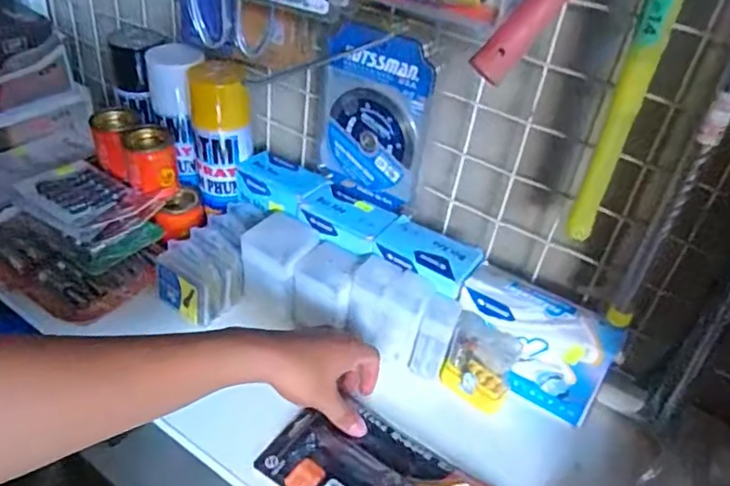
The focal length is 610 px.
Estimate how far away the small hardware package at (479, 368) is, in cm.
57.4
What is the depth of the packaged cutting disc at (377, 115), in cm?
60.8
